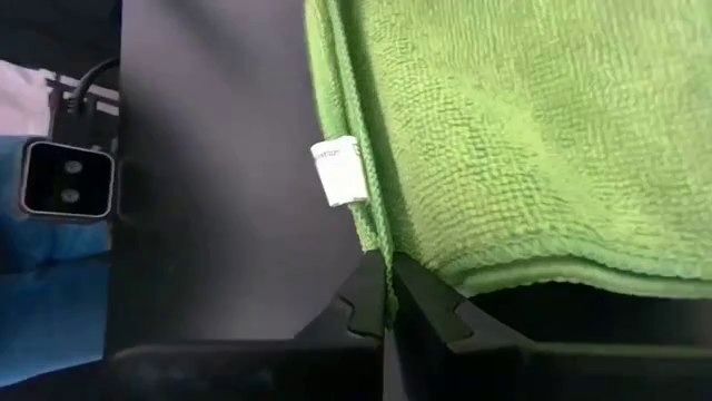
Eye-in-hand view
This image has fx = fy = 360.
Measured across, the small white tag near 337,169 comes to 14 millimetres.
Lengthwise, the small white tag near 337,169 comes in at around 21 millimetres.
